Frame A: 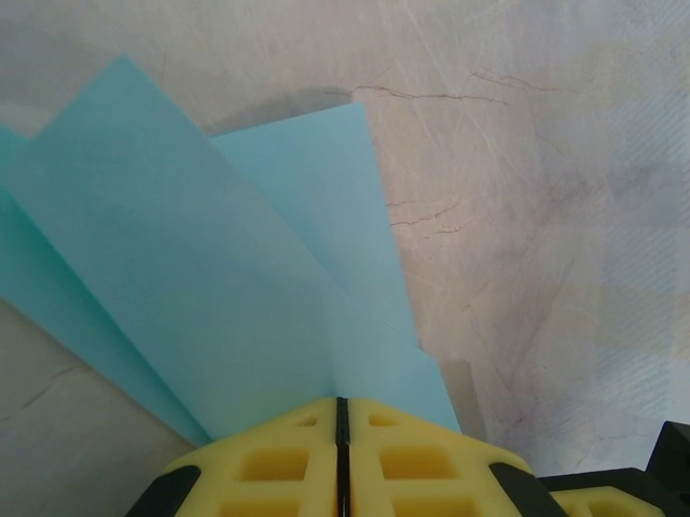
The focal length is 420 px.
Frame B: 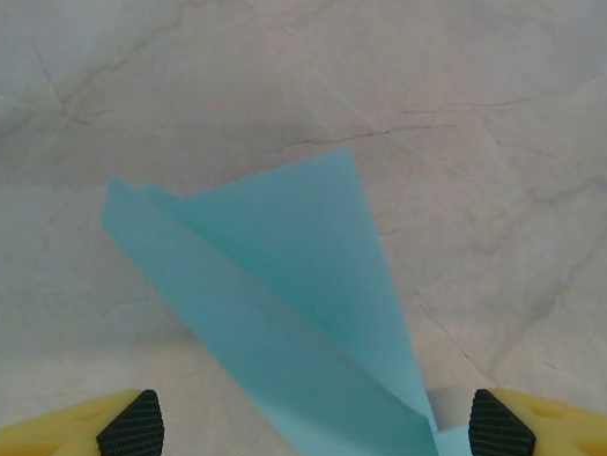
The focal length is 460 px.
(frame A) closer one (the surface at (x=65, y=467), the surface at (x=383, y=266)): the surface at (x=65, y=467)
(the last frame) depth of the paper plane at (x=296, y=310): 6.2 inches
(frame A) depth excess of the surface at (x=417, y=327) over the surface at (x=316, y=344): 1.0 inches
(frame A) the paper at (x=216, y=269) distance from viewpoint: 2.8 inches
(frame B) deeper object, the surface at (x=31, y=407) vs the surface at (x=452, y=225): the surface at (x=452, y=225)
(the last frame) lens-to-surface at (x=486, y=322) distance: 6.5 inches
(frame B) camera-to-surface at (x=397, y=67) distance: 6.8 inches
